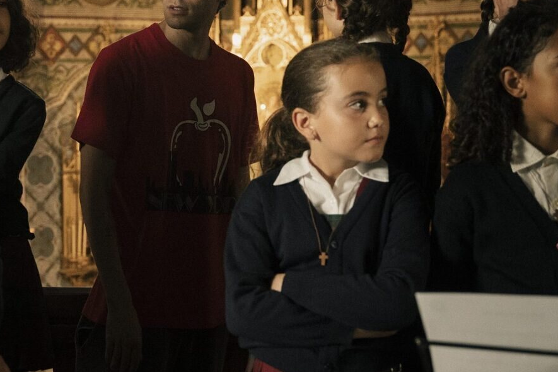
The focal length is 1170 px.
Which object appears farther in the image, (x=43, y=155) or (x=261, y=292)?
(x=43, y=155)

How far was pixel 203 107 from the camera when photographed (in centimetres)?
303

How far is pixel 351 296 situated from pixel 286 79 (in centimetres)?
54

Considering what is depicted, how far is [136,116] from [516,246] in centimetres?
100

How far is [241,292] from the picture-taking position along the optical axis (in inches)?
101

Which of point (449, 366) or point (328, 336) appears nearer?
point (449, 366)

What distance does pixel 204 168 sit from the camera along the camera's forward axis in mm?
3026

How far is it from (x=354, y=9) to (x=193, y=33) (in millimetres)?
413

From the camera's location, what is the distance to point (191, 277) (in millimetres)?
2985

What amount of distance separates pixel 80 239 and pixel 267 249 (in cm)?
1245

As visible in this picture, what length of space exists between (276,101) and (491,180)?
1193 cm

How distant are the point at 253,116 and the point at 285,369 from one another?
2.68 ft

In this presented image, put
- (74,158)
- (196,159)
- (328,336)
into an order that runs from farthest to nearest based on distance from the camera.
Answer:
(74,158)
(196,159)
(328,336)

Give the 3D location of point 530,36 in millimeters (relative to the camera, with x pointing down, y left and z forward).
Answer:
(-333, -559, 2684)

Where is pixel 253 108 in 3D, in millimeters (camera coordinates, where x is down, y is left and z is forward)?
(-209, 68, 3155)

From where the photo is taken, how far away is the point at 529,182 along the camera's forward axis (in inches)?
105

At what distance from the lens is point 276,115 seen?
2.85 metres

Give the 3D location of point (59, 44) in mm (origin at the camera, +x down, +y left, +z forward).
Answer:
(-1831, 2831, 14981)

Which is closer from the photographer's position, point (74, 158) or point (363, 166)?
point (363, 166)

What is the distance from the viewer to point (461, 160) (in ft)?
8.93

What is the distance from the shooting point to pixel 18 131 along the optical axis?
2.95 metres

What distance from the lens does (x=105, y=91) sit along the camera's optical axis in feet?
9.57

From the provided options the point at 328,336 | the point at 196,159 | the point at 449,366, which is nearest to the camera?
the point at 449,366
